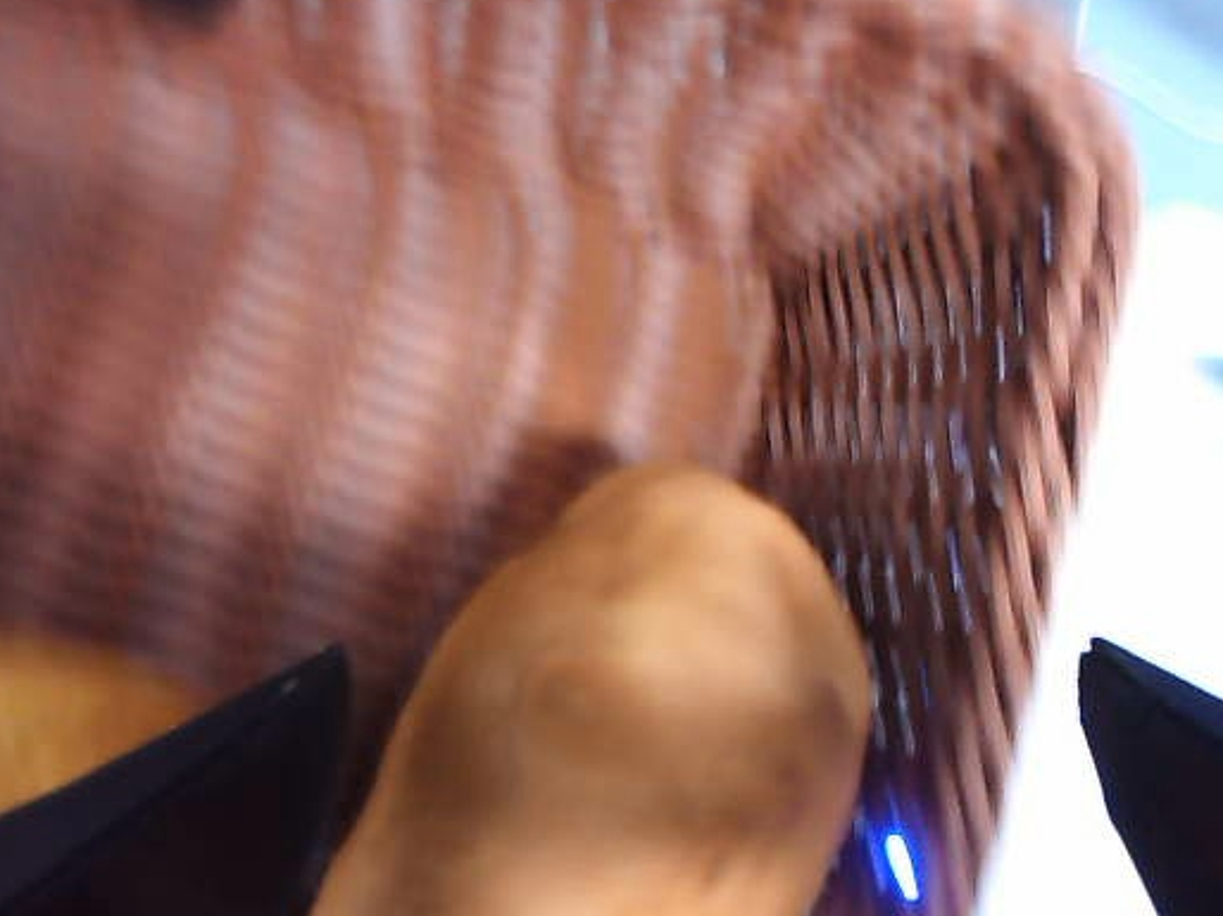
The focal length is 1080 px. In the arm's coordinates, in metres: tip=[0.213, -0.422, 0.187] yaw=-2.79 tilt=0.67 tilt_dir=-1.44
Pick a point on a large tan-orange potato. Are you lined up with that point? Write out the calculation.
Large tan-orange potato: pixel (617, 772)
Spot straight below the gripper: (696, 690)
Gap right in the image ~ -0.011 m
Gap up in the image ~ -0.011 m
Image right, in the arm's axes = (cos(yaw), sin(yaw)) = (cos(-2.79), sin(-2.79)) = (-0.939, -0.344)
Image up, in the arm's axes = (-sin(yaw), cos(yaw)) = (0.344, -0.939)
Move = gap right * image right + gap up * image up = -0.011 * (-0.939, -0.344) + (-0.011) * (0.344, -0.939) = (0.007, 0.014) m
Goal = tip + move = (0.213, -0.422) + (0.007, 0.014) = (0.220, -0.408) m
Distance to move = sqrt(0.007**2 + 0.014**2) = 0.016 m
Lined up (within 0.02 m)? 0.016 < 0.02, so yes
